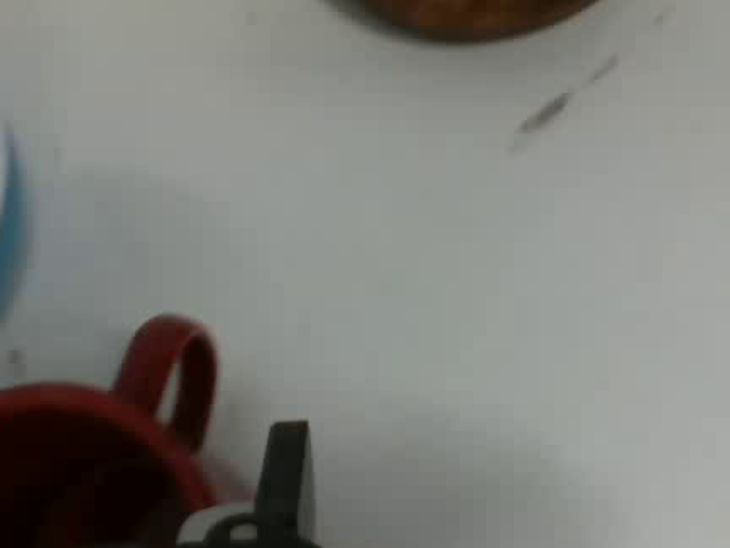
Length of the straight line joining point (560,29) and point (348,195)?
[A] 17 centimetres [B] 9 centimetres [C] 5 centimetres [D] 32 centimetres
[B]

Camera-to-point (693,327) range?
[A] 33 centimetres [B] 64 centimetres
[A]

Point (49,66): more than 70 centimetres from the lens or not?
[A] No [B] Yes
[A]

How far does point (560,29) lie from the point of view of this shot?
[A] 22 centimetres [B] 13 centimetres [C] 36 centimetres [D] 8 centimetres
[C]

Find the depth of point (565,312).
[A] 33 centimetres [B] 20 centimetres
[A]

